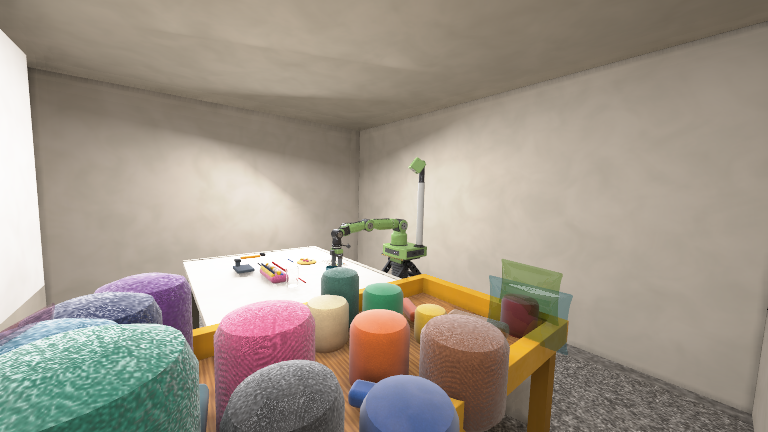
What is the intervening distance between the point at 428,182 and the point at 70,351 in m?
3.75

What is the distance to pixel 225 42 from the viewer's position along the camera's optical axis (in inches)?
84.32

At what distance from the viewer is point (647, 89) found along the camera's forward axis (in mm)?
2144

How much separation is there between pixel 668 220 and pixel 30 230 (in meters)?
4.61

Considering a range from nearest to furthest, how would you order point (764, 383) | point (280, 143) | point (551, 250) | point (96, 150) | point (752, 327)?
point (764, 383), point (752, 327), point (551, 250), point (96, 150), point (280, 143)

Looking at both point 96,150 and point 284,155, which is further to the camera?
point 284,155

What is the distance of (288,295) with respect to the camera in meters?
1.70

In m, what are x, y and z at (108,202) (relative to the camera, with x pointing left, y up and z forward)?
(3.090, 0.151, 3.119)

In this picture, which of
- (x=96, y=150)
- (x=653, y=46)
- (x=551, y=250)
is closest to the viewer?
(x=653, y=46)

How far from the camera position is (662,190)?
2100mm

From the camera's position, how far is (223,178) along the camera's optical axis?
12.505ft

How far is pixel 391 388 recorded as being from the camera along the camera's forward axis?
584 millimetres

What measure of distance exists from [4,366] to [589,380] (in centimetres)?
288.9

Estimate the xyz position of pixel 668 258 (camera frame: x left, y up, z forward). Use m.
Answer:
(-2.136, -0.319, 2.087)

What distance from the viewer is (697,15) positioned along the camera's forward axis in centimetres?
168.5

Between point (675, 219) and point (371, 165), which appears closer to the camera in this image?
point (675, 219)

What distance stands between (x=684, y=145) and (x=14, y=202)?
4.51 meters

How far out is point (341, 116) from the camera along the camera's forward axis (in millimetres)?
4180

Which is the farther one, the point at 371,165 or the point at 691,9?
the point at 371,165

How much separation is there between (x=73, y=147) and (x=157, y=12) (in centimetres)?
220.2

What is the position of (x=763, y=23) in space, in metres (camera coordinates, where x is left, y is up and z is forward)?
(-2.362, 1.198, 1.730)

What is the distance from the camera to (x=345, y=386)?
920mm

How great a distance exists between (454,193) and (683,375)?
247.6cm
